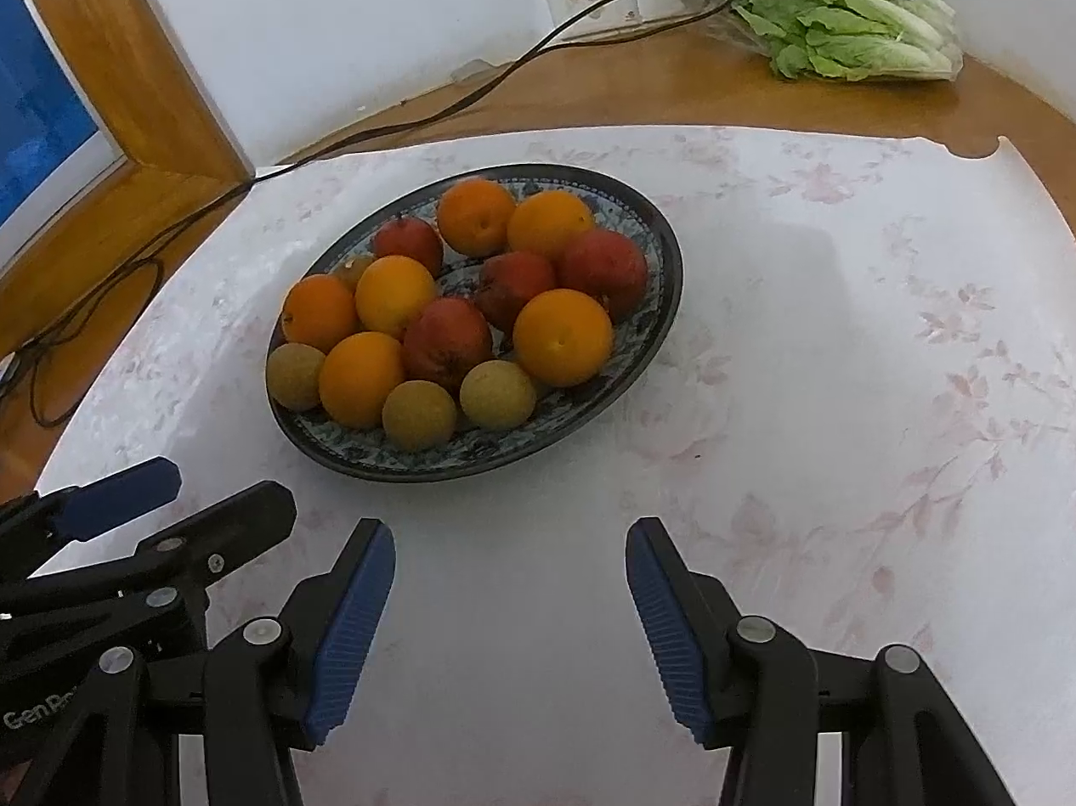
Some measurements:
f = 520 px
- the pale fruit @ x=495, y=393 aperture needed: 24 millimeters
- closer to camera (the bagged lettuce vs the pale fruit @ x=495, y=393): the pale fruit
